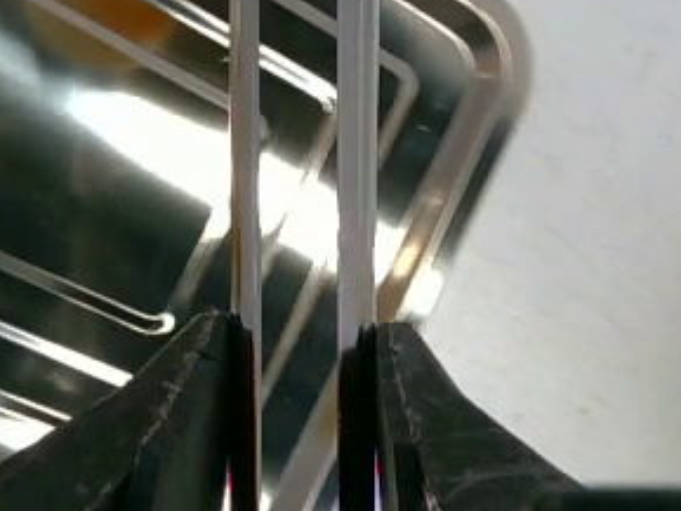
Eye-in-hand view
Less than 20cm between the lens and the silver tray located at (463, 111)? (yes/no)
Answer: No.
Compare the depth of the spot at pixel (8, 3) and the spot at pixel (481, 41). Which is farther? Reply in plain English.
Answer: That would be the spot at pixel (481, 41).
Work out how far the spot at pixel (126, 142) is from the camera's viewpoint. Measure in centimetres. Reply in plain English.
Answer: I'd estimate 32.6cm.
What distance is the spot at pixel (488, 453) from the camera at? Measure in centimetres. Reply in plain English.
Answer: Looks like 9.1cm.
Would the spot at pixel (22, 302) be more than 40cm from the camera in this shot? (yes/no)
Answer: No.
is the spot at pixel (93, 389) closer than 15cm to the camera
(yes/no)
Answer: No.
